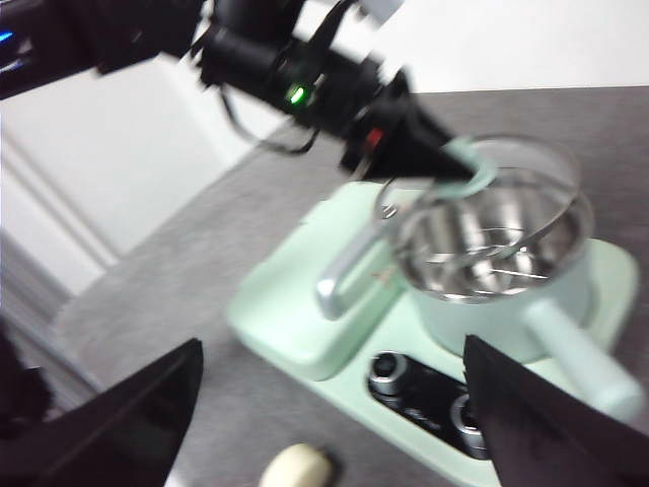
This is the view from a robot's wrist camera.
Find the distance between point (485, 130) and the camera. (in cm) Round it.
74
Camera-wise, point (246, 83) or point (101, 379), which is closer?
point (246, 83)
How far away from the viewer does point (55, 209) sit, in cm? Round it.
136
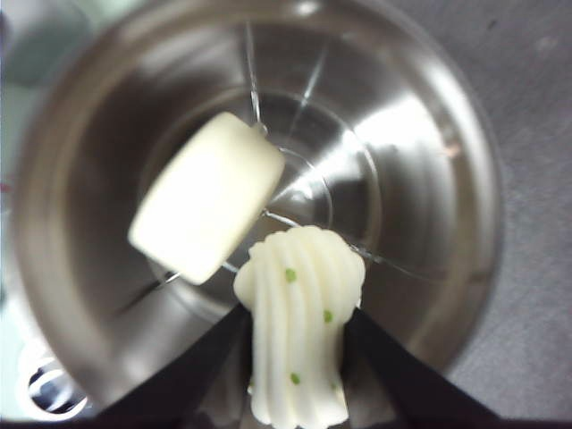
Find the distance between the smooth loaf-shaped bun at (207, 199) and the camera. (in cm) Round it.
14
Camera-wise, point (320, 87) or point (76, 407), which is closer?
point (320, 87)
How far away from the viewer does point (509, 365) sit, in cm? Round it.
29
